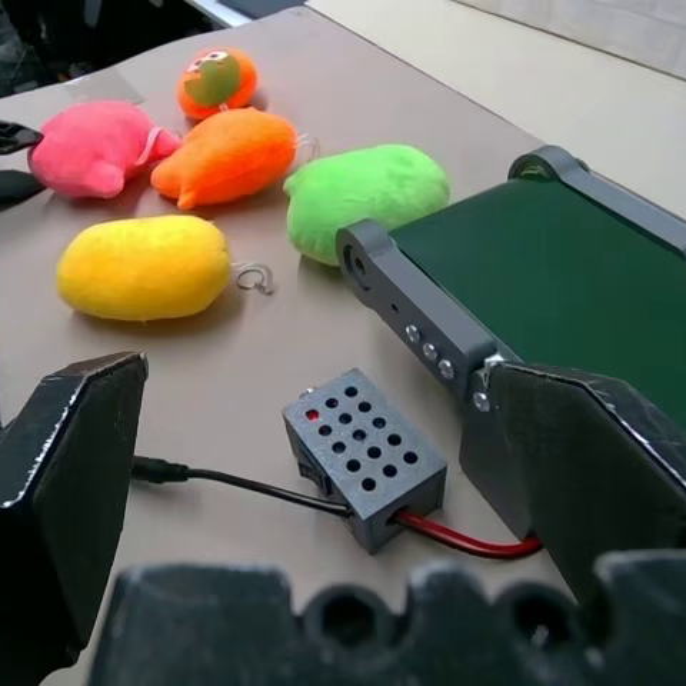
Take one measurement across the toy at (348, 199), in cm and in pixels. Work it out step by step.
Actual size ≈ 9.1 cm
Edges: (289, 232), (427, 157)
Size in the image = √((427 − 289)² + (232 − 157)²) = 157 px
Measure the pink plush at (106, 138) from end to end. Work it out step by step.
Actual size ≈ 9.2 cm
Edges: (45, 185), (143, 111)
Size in the image = √((143 − 45)² + (185 − 111)²) = 123 px
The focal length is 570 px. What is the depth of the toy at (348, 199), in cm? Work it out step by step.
Depth = focal length × actual size ÷ size in the image = 570 × 9.1 ÷ 157 = 33.0 cm
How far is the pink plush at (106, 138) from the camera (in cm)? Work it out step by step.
Depth = focal length × actual size ÷ size in the image = 570 × 9.2 ÷ 123 = 42.6 cm
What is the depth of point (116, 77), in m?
0.589
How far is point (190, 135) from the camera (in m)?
0.396
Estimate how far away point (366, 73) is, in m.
0.517
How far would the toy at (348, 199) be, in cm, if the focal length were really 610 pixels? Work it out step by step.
Depth = focal length × actual size ÷ size in the image = 610 × 9.1 ÷ 157 = 35.4 cm
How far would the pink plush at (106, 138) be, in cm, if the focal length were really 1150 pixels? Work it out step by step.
Depth = focal length × actual size ÷ size in the image = 1150 × 9.2 ÷ 123 = 86.0 cm
